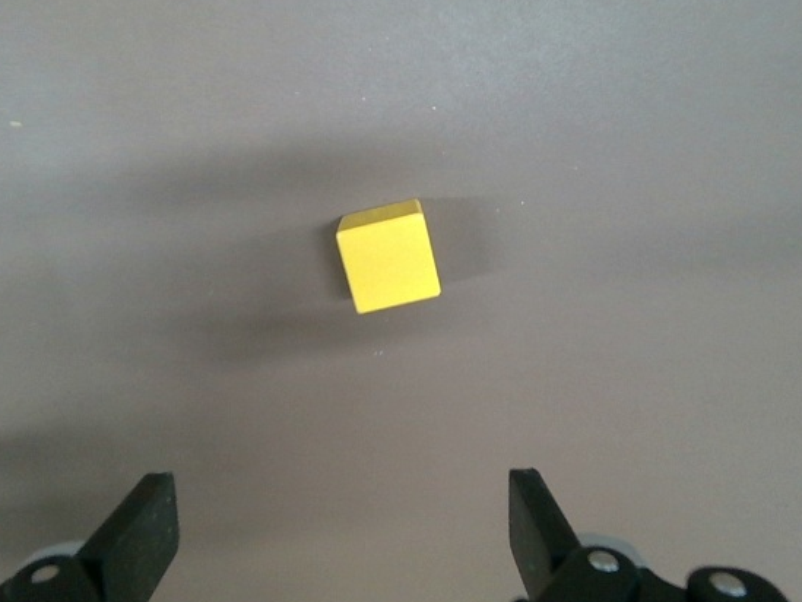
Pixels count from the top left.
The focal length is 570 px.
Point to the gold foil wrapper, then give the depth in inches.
I can't tell, because I don't see any gold foil wrapper.
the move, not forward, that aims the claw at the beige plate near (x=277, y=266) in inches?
There isn't a beige plate in this view.
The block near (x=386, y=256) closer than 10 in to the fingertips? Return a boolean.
true
